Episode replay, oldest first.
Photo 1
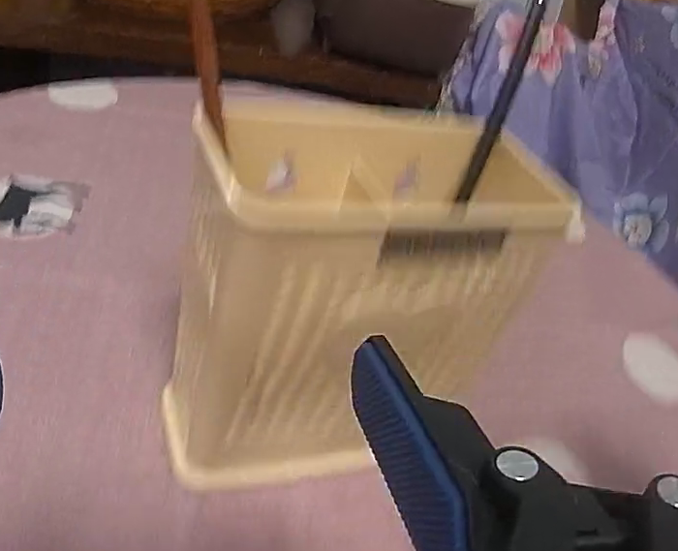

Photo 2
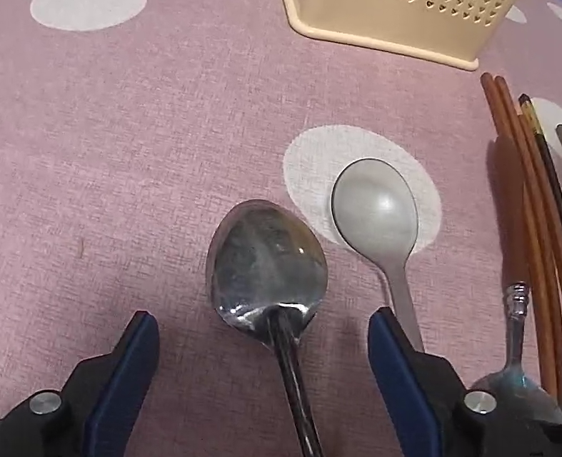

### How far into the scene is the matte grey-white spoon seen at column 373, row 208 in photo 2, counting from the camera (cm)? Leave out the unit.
15.6

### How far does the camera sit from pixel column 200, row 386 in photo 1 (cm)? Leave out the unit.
22.0

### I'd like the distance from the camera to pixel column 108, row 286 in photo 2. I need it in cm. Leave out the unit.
13.0

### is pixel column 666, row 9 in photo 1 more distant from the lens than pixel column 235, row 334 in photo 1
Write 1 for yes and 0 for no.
1

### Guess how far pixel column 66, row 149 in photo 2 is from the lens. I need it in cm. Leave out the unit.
15.3

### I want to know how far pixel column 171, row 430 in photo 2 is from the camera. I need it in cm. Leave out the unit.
11.2

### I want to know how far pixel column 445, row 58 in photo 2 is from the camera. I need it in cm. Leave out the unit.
25.0

